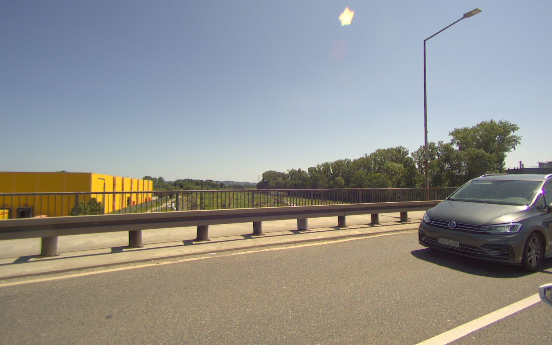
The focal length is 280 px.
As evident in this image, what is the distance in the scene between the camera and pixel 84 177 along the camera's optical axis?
3146 inches

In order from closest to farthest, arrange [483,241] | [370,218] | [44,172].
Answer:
[483,241]
[370,218]
[44,172]

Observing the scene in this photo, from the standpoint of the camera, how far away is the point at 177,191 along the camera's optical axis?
27.9 ft

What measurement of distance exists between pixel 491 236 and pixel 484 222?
0.24 m

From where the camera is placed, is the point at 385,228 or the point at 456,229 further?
the point at 385,228

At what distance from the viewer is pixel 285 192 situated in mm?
10362

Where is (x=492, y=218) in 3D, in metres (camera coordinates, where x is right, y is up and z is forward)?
(3.87, -0.76, 5.12)

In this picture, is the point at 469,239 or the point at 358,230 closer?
the point at 469,239

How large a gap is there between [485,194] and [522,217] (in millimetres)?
2652

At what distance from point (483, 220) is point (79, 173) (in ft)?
313

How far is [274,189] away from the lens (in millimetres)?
10055

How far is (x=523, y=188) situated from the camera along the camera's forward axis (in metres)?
7.25

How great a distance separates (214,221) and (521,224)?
5687mm

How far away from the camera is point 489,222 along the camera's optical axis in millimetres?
5134

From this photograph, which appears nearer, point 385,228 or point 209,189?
point 385,228

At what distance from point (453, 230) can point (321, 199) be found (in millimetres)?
5908

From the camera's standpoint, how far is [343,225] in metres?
8.08

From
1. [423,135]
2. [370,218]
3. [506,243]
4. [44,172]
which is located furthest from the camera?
[44,172]

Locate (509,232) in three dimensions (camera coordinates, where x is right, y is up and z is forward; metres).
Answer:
(3.91, -0.94, 4.79)

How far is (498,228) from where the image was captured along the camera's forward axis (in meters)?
4.96

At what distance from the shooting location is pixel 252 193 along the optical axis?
9849 mm

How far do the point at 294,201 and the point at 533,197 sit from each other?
21.7 ft

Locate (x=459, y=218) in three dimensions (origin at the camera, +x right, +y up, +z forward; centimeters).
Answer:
(352, -83, 550)
